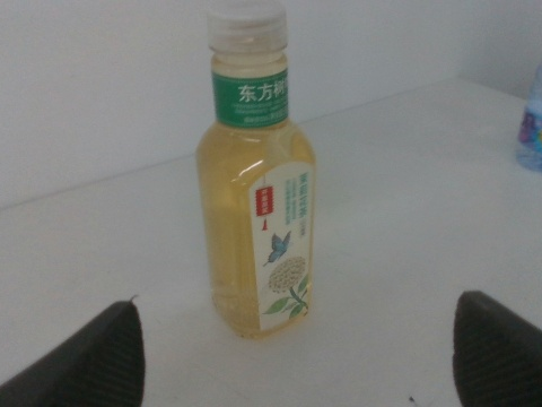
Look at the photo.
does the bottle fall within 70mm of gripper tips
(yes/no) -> no
